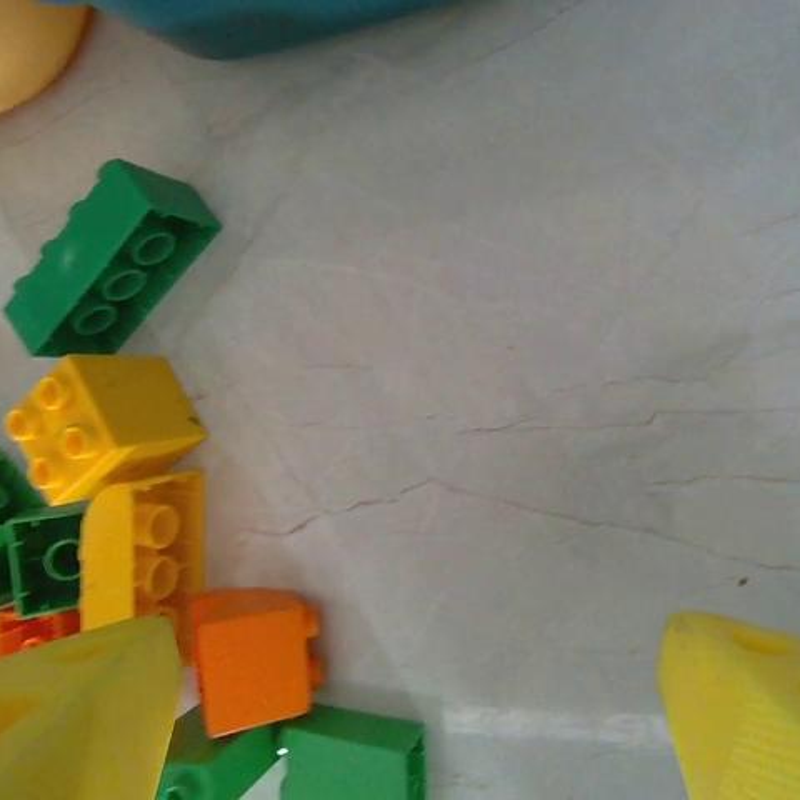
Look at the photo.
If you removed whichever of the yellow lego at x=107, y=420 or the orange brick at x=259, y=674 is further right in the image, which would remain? the yellow lego
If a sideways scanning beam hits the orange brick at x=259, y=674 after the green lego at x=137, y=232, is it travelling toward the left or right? right
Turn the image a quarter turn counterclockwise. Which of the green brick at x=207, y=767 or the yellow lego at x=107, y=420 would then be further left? the yellow lego
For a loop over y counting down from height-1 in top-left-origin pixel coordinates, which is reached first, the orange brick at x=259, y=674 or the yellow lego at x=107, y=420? the orange brick
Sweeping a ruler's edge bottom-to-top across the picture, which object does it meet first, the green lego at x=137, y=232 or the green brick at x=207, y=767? the green brick
